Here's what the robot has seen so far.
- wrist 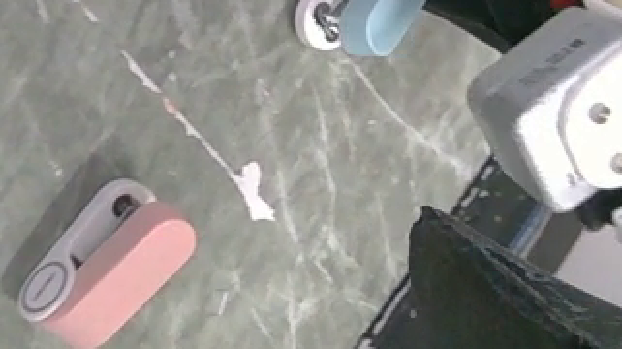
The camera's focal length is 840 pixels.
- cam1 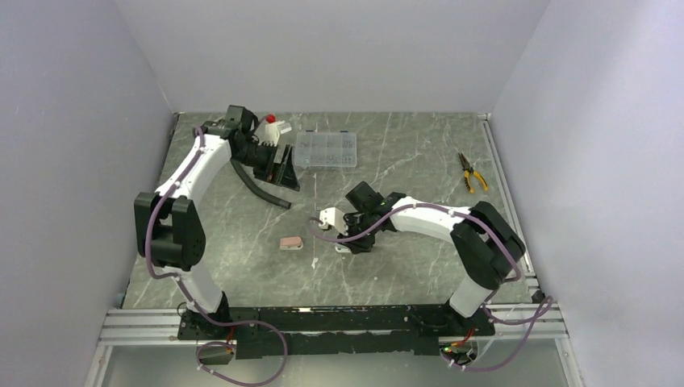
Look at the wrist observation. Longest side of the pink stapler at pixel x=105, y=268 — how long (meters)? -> Approximately 0.061 m.
